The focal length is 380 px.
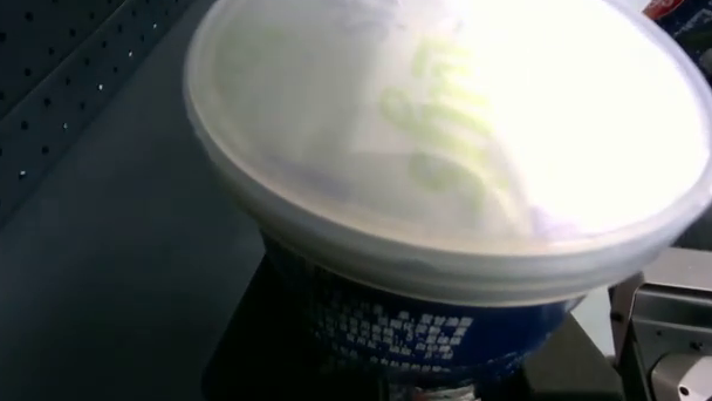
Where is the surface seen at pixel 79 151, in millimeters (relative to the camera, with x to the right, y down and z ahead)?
(-223, -39, 310)

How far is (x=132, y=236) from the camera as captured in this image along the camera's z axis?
0.878 feet

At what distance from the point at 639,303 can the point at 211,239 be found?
16.84 inches

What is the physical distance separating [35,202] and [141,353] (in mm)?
148

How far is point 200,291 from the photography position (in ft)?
0.815

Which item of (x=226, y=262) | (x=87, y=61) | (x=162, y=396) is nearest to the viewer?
(x=162, y=396)

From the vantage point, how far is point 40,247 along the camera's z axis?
0.844 feet

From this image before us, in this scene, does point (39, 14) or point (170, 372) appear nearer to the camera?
point (170, 372)

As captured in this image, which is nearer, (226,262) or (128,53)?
(226,262)

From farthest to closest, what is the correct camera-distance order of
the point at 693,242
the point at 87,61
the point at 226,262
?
the point at 693,242
the point at 87,61
the point at 226,262

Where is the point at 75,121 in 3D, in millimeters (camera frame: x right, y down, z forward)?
(-229, -65, 315)

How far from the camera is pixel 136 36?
375mm

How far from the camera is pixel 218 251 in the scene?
0.871 ft

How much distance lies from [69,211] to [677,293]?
555mm

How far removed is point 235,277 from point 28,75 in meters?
0.205

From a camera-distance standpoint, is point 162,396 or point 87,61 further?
point 87,61

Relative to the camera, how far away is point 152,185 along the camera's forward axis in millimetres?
295

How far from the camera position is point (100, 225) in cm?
27.0

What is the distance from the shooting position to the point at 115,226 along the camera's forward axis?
270 mm

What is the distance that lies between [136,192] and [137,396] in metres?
0.146

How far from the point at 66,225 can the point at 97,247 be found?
0.032 m

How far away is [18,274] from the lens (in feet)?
0.805

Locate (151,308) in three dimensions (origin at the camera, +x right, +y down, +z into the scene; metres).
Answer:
(-0.128, 0.068, 0.240)
